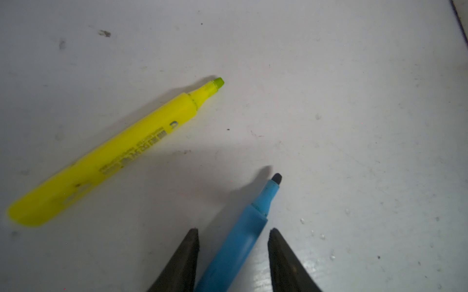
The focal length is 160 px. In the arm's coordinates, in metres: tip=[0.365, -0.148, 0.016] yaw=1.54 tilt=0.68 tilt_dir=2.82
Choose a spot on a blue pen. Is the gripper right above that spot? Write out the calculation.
Blue pen: at (263, 199)
Going straight down, the gripper lands at: (231, 237)
Error right in the image: about 0.019 m
Error up in the image: about 0.019 m
Image right, in the arm's axes = (cos(yaw), sin(yaw)) = (cos(1.54), sin(1.54)) = (0.031, 1.000)
Image up, in the arm's axes = (-sin(yaw), cos(yaw)) = (-1.000, 0.031)
Move = error right * image right + error up * image up = 0.019 * (0.031, 1.000) + 0.019 * (-1.000, 0.031) = (-0.018, 0.020) m
Target = tip + move = (0.365, -0.148) + (-0.018, 0.020) = (0.347, -0.128) m
Distance to move = sqrt((-0.018)^2 + 0.020^2) = 0.027 m
Lined up (within 0.02 m)? 0.027 >= 0.02, so no
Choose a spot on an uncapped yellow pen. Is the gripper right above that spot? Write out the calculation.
Uncapped yellow pen: at (121, 152)
Going straight down, the gripper lands at: (231, 237)
Error right in the image: about -0.059 m
Error up in the image: about 0.043 m
Image right, in the arm's axes = (cos(yaw), sin(yaw)) = (cos(1.54), sin(1.54)) = (0.031, 1.000)
Image up, in the arm's axes = (-sin(yaw), cos(yaw)) = (-1.000, 0.031)
Move = error right * image right + error up * image up = -0.059 * (0.031, 1.000) + 0.043 * (-1.000, 0.031) = (-0.045, -0.058) m
Target = tip + move = (0.365, -0.148) + (-0.045, -0.058) = (0.320, -0.206) m
Distance to move = sqrt((-0.045)^2 + (-0.058)^2) = 0.073 m
Lined up (within 0.02 m)? 0.073 >= 0.02, so no
